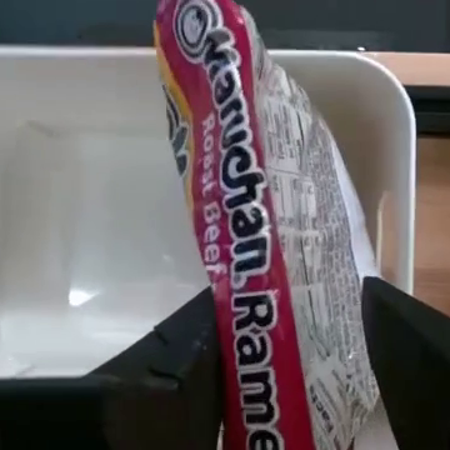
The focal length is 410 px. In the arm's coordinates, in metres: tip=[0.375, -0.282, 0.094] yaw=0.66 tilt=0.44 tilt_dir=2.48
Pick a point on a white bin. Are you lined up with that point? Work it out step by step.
White bin: pixel (5, 163)
Spot straight below the gripper: (303, 294)
Error right in the picture: about -0.150 m
Error up in the picture: about 0.056 m
Picture right, in the arm's axes = (cos(yaw), sin(yaw)) = (cos(0.66), sin(0.66)) = (0.790, 0.613)
Picture up, in the arm's axes = (-sin(yaw), cos(yaw)) = (-0.613, 0.790)
Move = error right * picture right + error up * picture up = -0.150 * (0.790, 0.613) + 0.056 * (-0.613, 0.790) = (-0.153, -0.048) m
Target = tip + move = (0.375, -0.282) + (-0.153, -0.048) = (0.222, -0.330) m
Length of the move = sqrt((-0.153)^2 + (-0.048)^2) = 0.160 m
Lined up (within 0.02 m)? 0.160 >= 0.02, so no
